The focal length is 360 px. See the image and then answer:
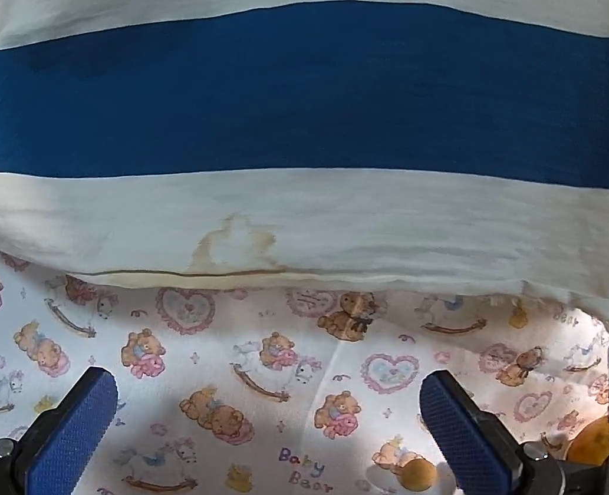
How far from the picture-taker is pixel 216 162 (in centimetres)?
12.2

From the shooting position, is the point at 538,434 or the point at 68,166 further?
the point at 538,434

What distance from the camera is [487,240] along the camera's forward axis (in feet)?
0.40

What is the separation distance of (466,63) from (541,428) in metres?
0.28

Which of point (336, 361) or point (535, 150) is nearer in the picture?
point (535, 150)

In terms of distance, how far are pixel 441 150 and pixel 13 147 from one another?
0.528ft

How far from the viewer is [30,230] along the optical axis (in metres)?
0.11

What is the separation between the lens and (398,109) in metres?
0.12

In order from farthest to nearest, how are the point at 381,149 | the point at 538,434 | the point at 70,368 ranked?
the point at 538,434
the point at 70,368
the point at 381,149

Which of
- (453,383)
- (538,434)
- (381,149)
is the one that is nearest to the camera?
(453,383)

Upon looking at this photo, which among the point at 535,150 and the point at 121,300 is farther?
the point at 121,300

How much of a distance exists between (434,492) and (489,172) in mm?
204

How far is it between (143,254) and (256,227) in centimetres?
4.2

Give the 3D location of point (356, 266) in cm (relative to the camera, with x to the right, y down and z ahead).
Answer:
(1.8, 0.6, 12.6)

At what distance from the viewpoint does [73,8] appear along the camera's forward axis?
0.10 m

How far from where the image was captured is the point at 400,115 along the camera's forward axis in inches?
4.57

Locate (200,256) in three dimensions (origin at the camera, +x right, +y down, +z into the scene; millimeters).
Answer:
(-37, 3, 124)

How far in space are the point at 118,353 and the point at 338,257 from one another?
0.16 metres

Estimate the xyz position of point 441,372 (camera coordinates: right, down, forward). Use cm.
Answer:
(4.5, 3.9, 10.5)

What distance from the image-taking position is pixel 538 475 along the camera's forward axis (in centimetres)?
5.5

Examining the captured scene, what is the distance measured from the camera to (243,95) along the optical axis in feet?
0.39

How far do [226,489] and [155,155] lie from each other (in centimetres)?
17.2

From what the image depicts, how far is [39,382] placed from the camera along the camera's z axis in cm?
18.2
